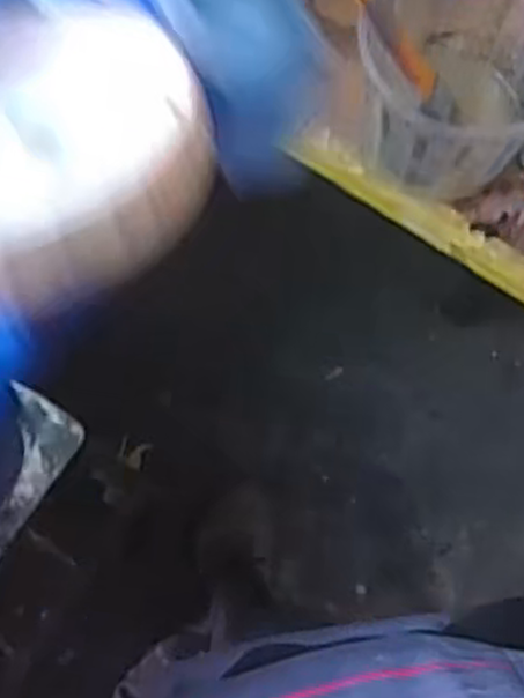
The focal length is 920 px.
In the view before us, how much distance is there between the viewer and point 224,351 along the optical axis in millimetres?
1238

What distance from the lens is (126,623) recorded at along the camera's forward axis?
1.22 meters

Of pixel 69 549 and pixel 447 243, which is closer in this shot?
pixel 447 243

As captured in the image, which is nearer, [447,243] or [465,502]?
[447,243]

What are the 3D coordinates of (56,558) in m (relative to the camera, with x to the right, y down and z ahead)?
(-0.232, 0.236, 1.069)

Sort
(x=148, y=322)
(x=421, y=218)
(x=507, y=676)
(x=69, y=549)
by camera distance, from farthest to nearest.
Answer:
(x=148, y=322) > (x=69, y=549) > (x=421, y=218) > (x=507, y=676)

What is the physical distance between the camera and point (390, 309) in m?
1.29

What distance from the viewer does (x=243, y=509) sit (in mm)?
1242

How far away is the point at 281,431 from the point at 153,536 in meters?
0.22

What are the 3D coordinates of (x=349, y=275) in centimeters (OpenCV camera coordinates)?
(12.4, -10.4, 128.0)

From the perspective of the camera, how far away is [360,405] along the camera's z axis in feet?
4.31

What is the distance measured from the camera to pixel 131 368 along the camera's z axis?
1212mm

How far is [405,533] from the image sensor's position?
1270mm

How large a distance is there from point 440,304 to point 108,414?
1.583 ft

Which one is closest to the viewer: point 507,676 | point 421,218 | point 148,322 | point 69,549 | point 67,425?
point 507,676

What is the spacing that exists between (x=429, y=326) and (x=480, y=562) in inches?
13.24

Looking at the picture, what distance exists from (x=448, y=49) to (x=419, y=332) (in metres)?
0.80

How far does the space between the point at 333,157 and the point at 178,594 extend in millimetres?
845

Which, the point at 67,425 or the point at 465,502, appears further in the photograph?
the point at 465,502

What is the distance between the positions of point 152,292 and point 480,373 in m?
0.48

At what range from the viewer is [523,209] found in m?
0.52

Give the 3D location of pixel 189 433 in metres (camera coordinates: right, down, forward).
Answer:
(-0.097, 0.112, 1.240)

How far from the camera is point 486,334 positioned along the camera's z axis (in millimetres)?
1291
